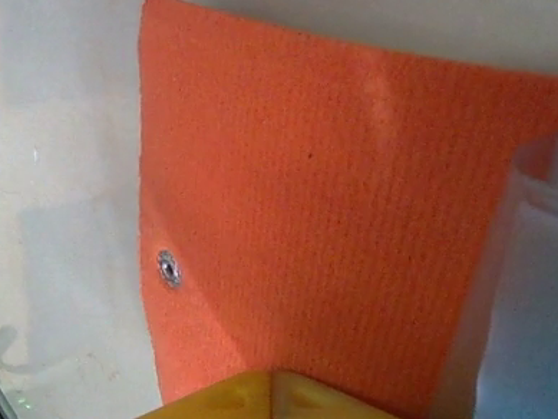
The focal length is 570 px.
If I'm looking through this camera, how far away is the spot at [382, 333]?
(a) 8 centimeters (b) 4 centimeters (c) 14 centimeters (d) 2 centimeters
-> (a)
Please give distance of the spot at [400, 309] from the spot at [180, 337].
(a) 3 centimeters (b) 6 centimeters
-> (b)
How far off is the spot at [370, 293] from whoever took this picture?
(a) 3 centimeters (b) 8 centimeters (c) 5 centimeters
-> (b)
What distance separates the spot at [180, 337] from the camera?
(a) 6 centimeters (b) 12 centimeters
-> (b)
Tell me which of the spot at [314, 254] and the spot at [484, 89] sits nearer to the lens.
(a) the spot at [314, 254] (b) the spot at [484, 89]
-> (b)
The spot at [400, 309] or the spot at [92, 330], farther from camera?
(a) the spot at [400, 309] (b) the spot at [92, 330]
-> (b)
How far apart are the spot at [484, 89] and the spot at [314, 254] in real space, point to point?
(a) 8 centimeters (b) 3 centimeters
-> (b)
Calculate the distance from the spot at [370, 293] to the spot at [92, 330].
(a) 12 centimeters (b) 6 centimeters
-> (a)
